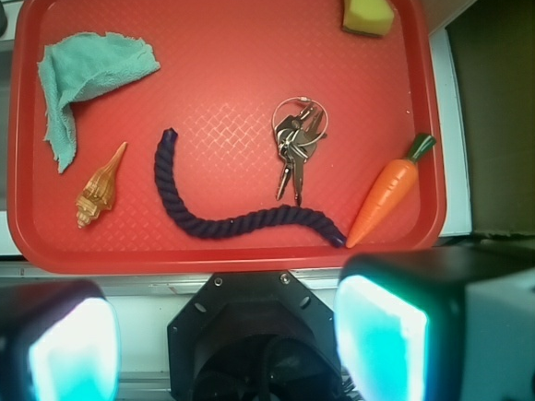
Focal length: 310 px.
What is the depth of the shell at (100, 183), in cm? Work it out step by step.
Physical size ≈ 2.4 cm
Edge pixels: (91, 177), (115, 193)
Apparent size = √((115 − 91)² + (193 − 177)²) = 29 px
Depth = focal length × physical size / apparent size = 310 × 2.4 / 29 = 25.7 cm
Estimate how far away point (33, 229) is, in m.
0.277
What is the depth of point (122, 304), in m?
0.279
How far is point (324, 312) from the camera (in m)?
0.264
